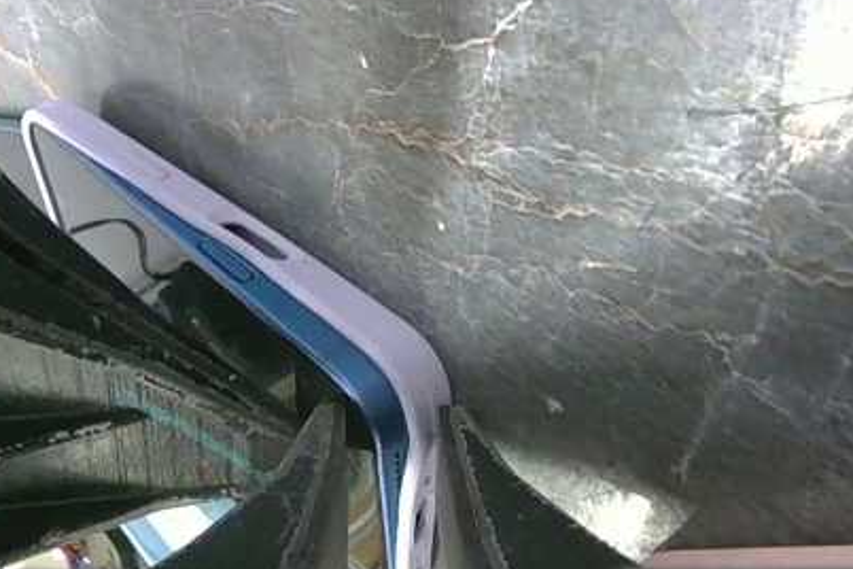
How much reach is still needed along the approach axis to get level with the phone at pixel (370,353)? 0.8 cm.
